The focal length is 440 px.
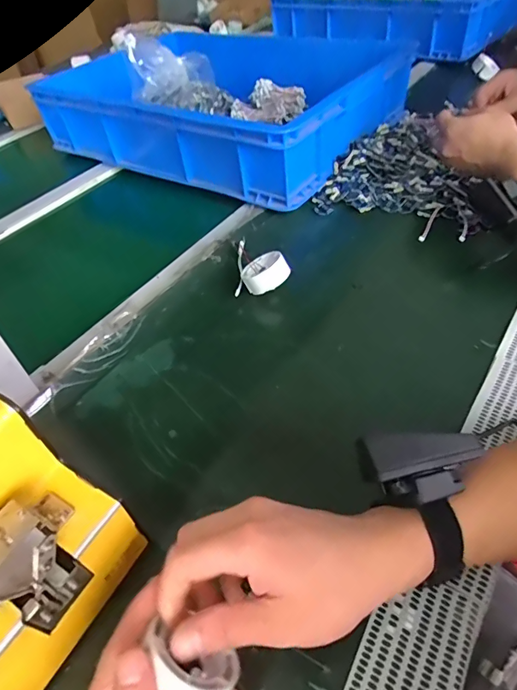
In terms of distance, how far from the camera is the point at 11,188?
43.45 inches

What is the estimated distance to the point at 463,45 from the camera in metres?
0.979

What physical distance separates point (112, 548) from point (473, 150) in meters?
0.590

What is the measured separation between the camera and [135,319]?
1.613 ft

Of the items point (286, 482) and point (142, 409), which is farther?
point (142, 409)

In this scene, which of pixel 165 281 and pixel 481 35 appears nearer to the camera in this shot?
pixel 165 281

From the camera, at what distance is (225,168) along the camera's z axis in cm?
64.4

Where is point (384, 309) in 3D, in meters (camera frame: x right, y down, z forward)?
(0.144, -0.040, 0.500)

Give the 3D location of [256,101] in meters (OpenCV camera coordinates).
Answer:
(-0.005, -0.464, 0.833)

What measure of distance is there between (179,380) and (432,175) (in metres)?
0.507

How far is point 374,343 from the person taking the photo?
1.484 ft

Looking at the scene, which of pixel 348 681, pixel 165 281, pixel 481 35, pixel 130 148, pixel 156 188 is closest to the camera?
pixel 348 681

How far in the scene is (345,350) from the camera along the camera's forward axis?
449 mm

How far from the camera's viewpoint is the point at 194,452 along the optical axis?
0.383 meters

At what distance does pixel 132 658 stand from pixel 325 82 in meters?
0.889

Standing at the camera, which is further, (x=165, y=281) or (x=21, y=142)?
(x=21, y=142)

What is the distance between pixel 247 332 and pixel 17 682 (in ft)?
1.122

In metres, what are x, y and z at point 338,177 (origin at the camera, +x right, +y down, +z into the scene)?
(0.125, -0.261, 0.683)

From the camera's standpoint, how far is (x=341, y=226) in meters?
0.615

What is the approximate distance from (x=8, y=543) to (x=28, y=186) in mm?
1088

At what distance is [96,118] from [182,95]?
0.538ft

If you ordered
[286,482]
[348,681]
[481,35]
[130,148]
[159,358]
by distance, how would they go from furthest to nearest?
1. [481,35]
2. [130,148]
3. [159,358]
4. [286,482]
5. [348,681]

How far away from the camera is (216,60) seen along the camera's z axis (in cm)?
97.9
